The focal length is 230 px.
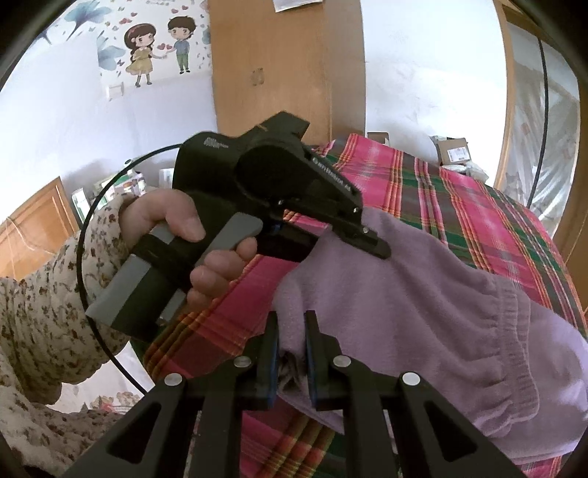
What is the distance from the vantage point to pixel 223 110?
117.6 centimetres

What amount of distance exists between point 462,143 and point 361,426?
1.473 meters

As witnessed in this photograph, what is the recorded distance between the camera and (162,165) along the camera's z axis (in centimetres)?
112.0

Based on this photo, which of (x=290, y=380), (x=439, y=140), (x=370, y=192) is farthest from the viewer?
(x=439, y=140)

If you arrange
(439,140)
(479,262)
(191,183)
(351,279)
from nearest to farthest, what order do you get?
1. (191,183)
2. (351,279)
3. (479,262)
4. (439,140)

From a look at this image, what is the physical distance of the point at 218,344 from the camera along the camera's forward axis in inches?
6.73

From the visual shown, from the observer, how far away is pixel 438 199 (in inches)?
14.54

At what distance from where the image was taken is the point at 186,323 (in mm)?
186

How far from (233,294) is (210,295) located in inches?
3.70

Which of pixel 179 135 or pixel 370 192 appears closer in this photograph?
pixel 370 192

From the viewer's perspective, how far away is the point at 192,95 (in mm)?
1045

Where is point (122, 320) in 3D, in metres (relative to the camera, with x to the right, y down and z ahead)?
(-0.085, 0.031, 0.088)

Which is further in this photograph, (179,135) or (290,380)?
(179,135)

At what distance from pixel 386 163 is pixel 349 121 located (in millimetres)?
751

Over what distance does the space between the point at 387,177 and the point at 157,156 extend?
124.6 cm

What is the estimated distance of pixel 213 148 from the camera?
0.114 metres

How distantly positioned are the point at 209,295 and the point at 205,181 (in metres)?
0.070

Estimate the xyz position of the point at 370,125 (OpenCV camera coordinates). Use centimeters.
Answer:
(53.8, -90.8, 129.3)

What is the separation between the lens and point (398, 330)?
0.447ft

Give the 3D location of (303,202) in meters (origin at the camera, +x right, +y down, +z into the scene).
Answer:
(0.008, -0.037, 0.149)

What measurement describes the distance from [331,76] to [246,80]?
0.500 metres

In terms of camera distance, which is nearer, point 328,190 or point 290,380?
point 290,380

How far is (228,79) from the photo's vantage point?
39.93 inches
